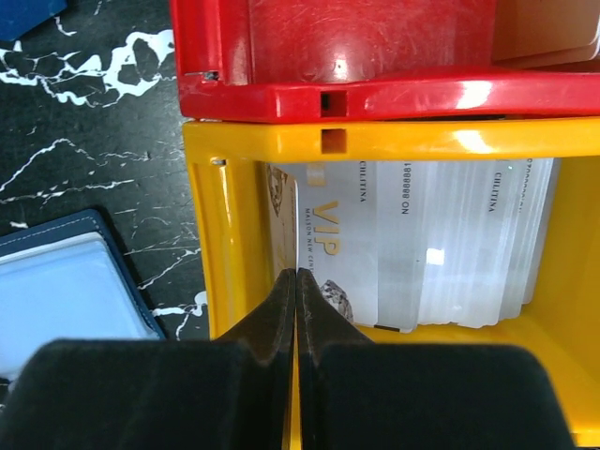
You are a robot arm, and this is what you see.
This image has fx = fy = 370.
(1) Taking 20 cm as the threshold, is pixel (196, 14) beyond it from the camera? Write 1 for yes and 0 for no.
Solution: 0
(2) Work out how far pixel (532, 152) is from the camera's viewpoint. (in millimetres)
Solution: I'd say 99 mm.
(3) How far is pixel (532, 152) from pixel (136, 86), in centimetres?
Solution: Just about 16.3 cm.
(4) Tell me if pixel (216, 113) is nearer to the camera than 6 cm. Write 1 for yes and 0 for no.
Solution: 0
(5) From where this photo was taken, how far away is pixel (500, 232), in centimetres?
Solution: Pixel (500, 232) sits about 16.9 cm away.
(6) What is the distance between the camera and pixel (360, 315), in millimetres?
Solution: Close to 183 mm.
